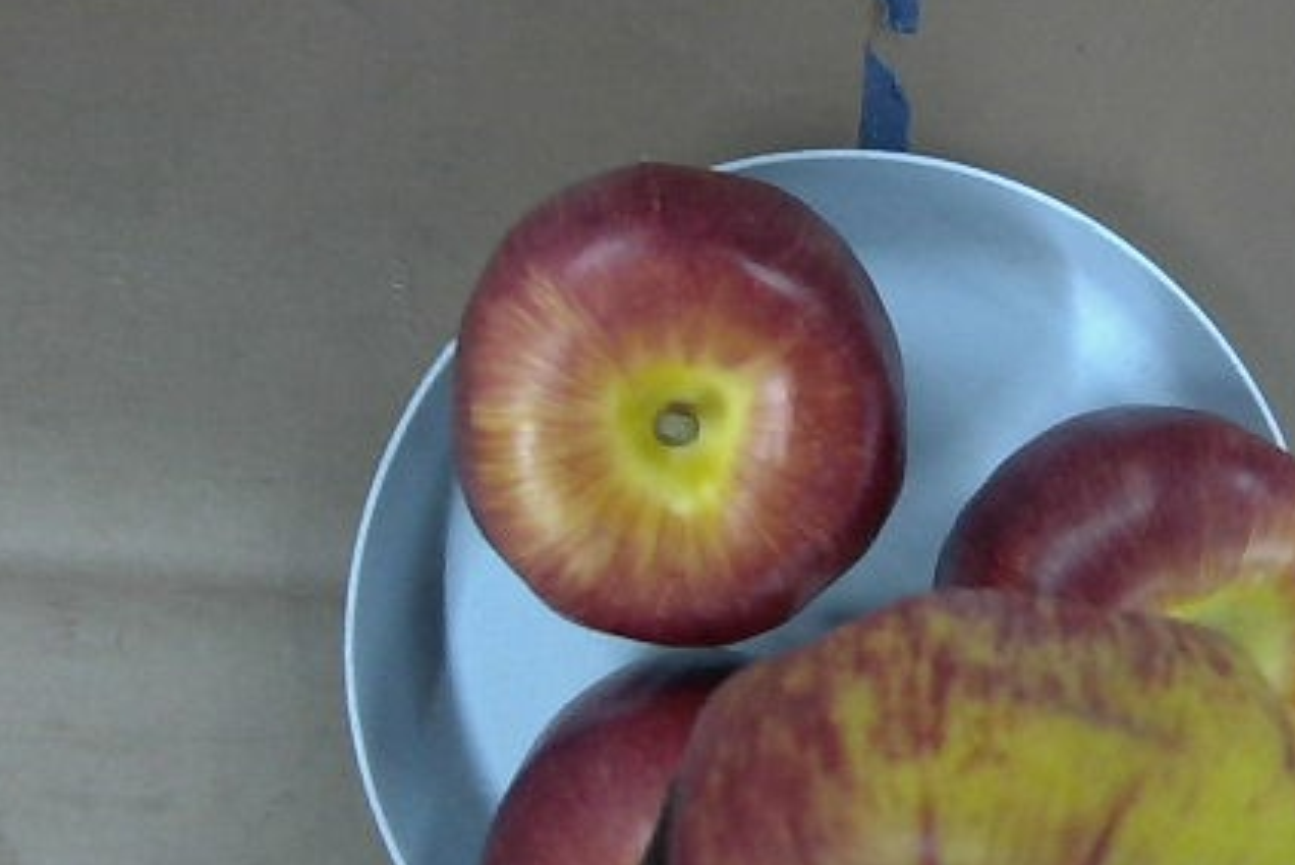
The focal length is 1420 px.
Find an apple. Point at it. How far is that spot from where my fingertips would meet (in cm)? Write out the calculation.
Where the fingertips would meet: at (963, 849), depth: about 16.0 cm
Apple: at (679, 392), depth: about 20.9 cm
Ahead = object depth - fingertip depth = 20.9 - 16.0 = 4.9 cm
Right of the fingertips: about -3.8 cm
Down from the fingertips: about -5.0 cm
Straight-line distance = sqrt(ahead^2 + right^2 + down^2) = sqrt(4.9^2 + (-3.8)^2 + (-5.0)^2) = 8.0 cm
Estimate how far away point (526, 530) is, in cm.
21.0
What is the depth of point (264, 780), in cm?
27.5
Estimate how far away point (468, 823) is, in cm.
26.5
